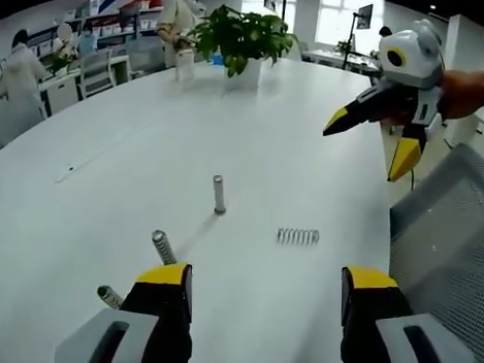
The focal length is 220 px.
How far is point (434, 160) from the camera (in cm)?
216.7
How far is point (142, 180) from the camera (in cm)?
32.4
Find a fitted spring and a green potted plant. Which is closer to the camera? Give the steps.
Fitted spring: pixel (287, 235), depth ≈ 26.9 cm
Green potted plant: pixel (246, 37), depth ≈ 64.1 cm
Compare the depths: 26.9 < 64.1
Answer: fitted spring
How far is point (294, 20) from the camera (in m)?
4.719
